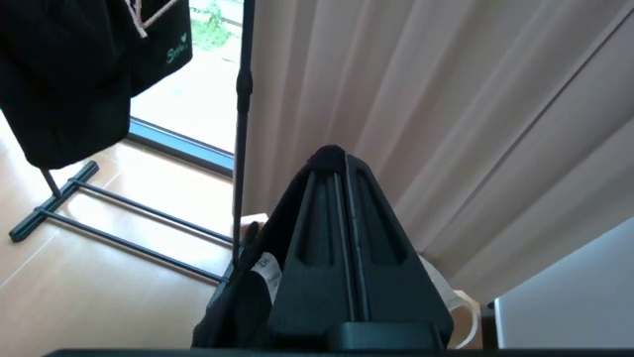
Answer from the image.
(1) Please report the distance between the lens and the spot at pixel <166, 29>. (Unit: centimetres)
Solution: 77.3 centimetres
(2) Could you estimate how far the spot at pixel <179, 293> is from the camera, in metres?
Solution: 1.082 metres
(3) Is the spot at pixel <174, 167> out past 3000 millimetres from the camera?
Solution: no
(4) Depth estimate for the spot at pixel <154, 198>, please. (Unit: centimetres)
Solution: 129.5 centimetres
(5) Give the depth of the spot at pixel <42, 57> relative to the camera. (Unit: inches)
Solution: 21.2 inches
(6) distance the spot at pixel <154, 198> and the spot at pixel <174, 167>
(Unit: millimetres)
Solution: 185 millimetres
